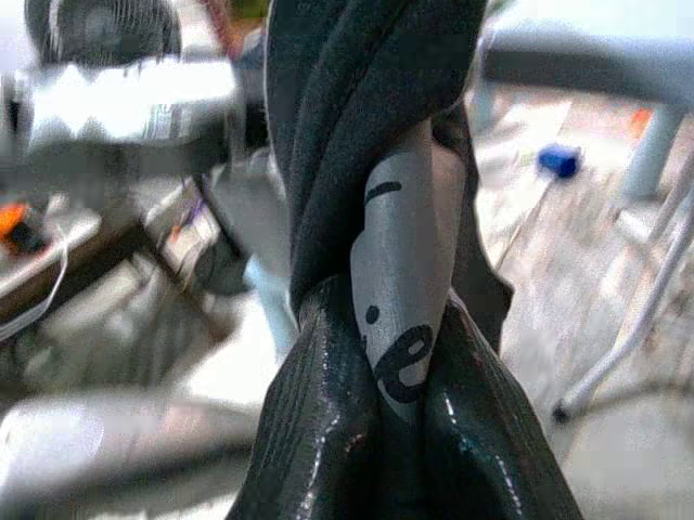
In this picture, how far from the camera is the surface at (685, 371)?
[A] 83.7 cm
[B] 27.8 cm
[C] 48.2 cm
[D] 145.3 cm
A
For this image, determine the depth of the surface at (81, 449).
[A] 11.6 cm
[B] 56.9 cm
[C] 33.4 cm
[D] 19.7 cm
C
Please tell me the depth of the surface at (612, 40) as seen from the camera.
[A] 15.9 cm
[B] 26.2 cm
B
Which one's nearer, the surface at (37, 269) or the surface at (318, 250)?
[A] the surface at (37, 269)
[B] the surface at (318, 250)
B
